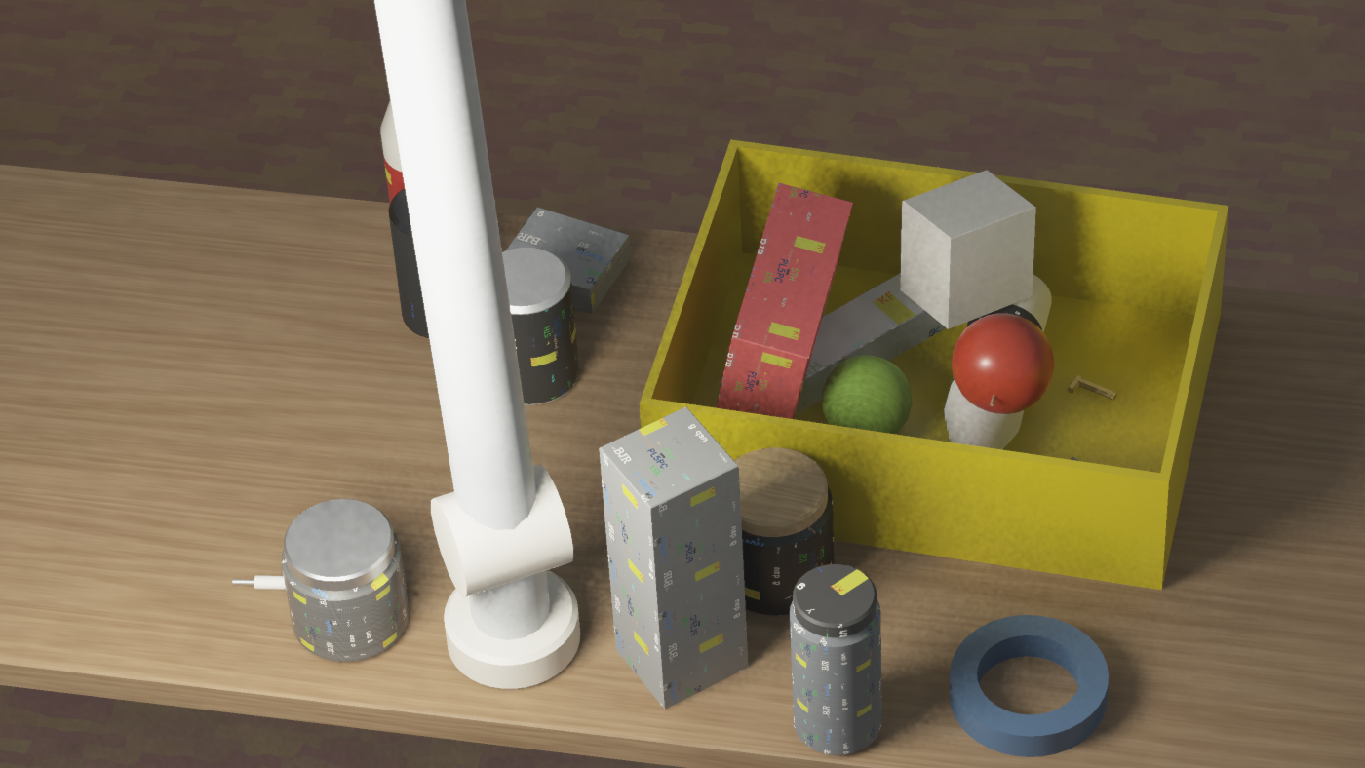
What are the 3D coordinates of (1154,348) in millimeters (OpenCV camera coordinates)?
(376, -28, 3206)

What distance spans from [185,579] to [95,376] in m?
0.239

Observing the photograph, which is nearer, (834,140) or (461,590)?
(461,590)

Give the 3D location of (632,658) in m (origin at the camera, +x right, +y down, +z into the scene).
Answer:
(-0.037, 0.204, 2.988)

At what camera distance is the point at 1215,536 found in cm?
306.8

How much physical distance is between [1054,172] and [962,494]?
5.317 ft

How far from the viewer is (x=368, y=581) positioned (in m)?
2.961

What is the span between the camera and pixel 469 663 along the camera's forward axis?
2982mm

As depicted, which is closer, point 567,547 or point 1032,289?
point 567,547

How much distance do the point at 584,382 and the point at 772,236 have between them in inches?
8.29

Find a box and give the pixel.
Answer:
(675, 556)

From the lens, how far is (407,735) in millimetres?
4046

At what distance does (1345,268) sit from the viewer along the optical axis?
4.454 metres

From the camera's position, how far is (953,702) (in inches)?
116.14

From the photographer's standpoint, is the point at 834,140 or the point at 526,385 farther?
the point at 834,140

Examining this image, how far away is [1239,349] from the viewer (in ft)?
10.518

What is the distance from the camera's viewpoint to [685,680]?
116.65 inches

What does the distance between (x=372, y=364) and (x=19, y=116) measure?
1.609m
